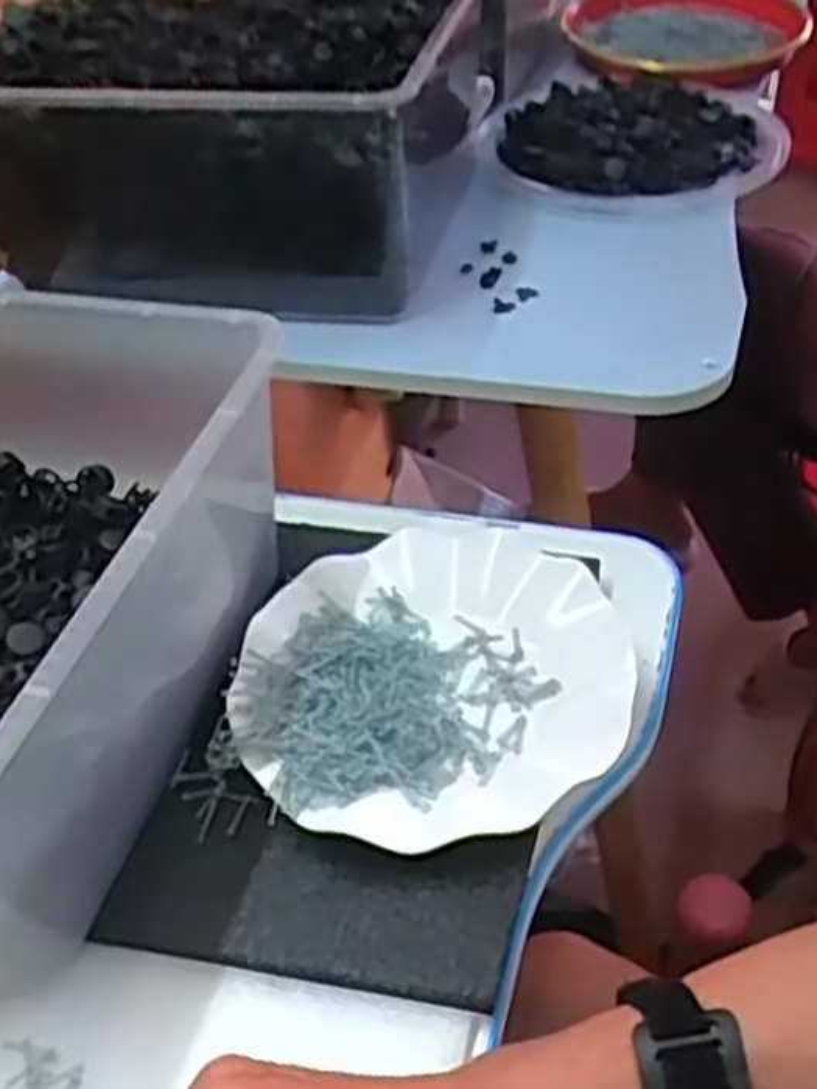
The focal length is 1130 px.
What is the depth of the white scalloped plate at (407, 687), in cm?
53.6
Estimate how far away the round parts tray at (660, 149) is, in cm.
87.7
